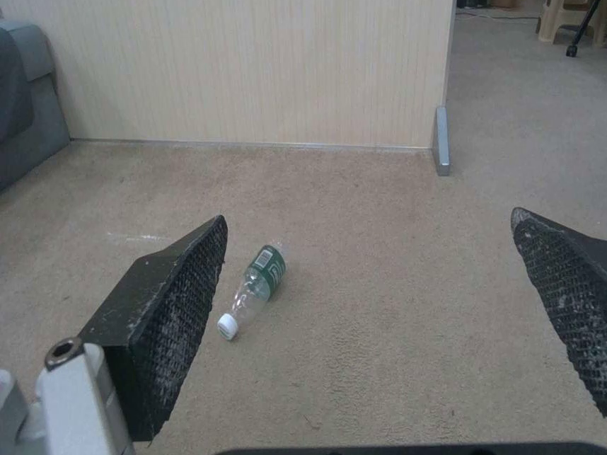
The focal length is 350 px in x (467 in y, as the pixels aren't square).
> Find the true width of the bottle.
A: 25 mm
B: 53 mm
B
